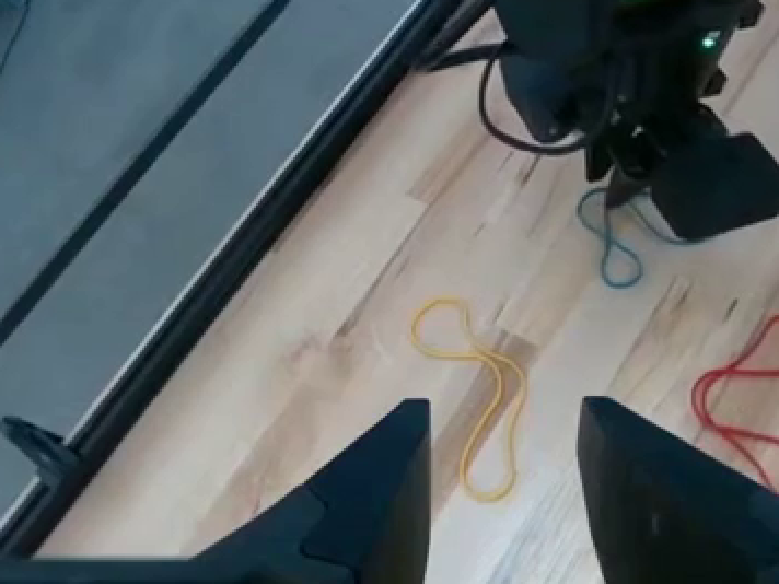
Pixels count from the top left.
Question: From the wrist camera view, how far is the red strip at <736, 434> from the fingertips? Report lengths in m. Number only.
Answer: 0.301

